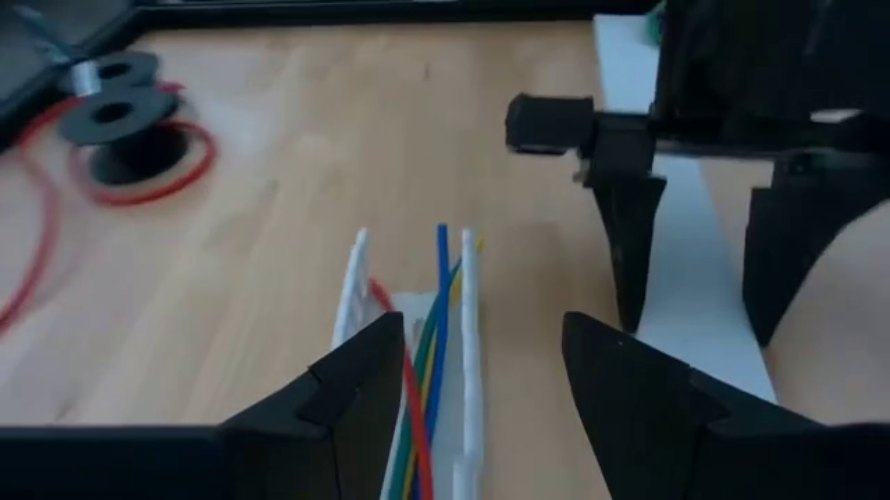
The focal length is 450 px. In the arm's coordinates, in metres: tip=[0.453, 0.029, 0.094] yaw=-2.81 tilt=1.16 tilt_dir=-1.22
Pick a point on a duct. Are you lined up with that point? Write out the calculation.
Duct: pixel (466, 349)
Spot straight below the gripper: (484, 471)
Offset right in the picture ≈ -0.005 m
Offset up in the picture ≈ 0.049 m
Picture right, in the arm's axes = (cos(yaw), sin(yaw)) = (cos(-2.81), sin(-2.81)) = (-0.946, -0.326)
Picture up, in the arm's axes = (-sin(yaw), cos(yaw)) = (0.326, -0.946)
Move = offset right × picture right + offset up × picture up = -0.005 × (-0.946, -0.326) + 0.049 × (0.326, -0.946) = (0.021, -0.045) m
Goal = tip + move = (0.453, 0.029) + (0.021, -0.045) = (0.474, -0.016) m
Length of the move = √(0.021² + (-0.045)²) = 0.050 m
Lined up (within 0.02 m)? 0.050 ≥ 0.02, so no
